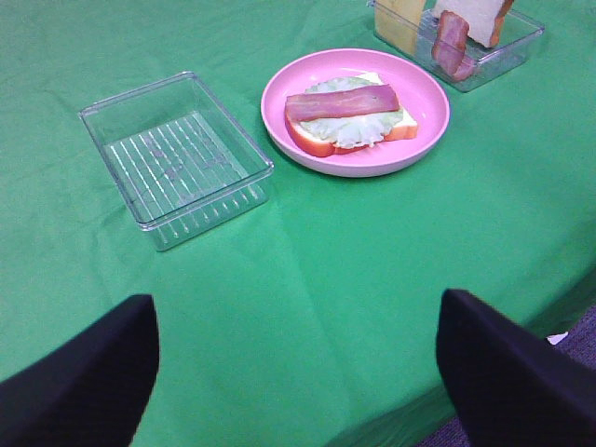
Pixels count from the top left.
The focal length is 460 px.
**Across the image, toward the bread slice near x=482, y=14, which way does the sandwich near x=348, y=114 need to go? Left or right?**
Right

**From this view, does the sandwich appear wider than 2 inches? Reply YES or NO.**
YES

**Which vertical direction in the frame gets the sandwich over to the bread slice?**
Up

**When the plate near x=421, y=93 is moved to the bread slice, is the motion up or down in the image?**
Up

